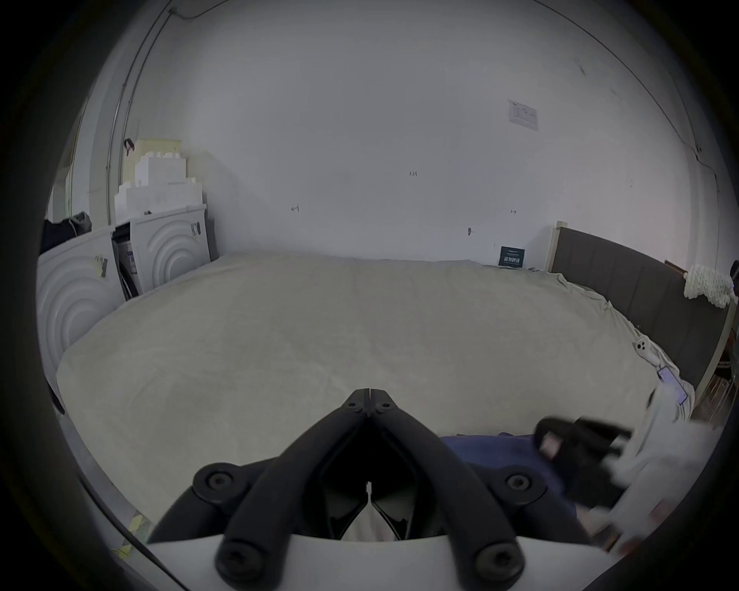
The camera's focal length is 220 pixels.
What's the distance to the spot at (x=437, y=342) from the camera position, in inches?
18.0 in.
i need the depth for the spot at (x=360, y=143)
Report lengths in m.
0.962 m.
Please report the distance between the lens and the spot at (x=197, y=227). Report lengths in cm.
98.9 cm.
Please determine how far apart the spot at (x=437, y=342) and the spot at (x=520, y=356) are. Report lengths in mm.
200 mm.
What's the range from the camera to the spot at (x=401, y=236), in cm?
114.9 cm.
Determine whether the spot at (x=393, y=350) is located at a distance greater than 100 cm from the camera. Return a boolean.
False
